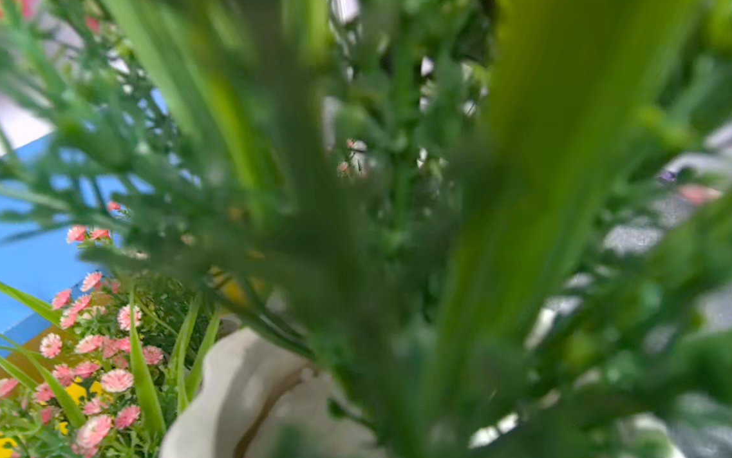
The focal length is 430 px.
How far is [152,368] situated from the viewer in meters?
0.20

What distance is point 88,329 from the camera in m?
0.21

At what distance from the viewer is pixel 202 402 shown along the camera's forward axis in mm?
84

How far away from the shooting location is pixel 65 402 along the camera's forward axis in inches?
7.16

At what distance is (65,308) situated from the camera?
0.755 ft

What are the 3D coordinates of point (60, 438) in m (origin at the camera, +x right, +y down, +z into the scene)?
(-0.115, 0.076, 0.171)

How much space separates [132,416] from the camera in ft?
0.57

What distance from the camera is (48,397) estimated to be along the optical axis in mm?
189

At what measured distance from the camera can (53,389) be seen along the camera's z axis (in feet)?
0.62

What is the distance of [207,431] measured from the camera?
8.0 centimetres
